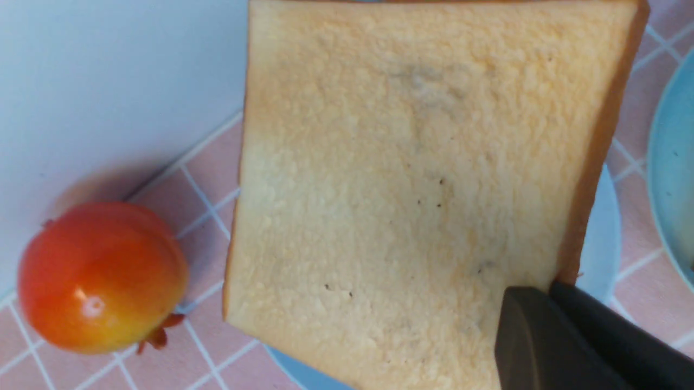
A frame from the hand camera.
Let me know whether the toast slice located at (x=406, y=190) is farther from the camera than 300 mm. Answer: no
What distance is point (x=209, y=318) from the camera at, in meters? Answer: ~0.284 m
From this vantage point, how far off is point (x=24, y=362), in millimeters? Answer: ~308 mm
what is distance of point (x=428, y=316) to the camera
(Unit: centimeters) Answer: ~11.9 cm
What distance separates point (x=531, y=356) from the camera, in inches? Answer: ~3.5 in
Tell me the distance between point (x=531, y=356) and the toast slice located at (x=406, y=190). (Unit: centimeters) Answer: ~4.5 cm
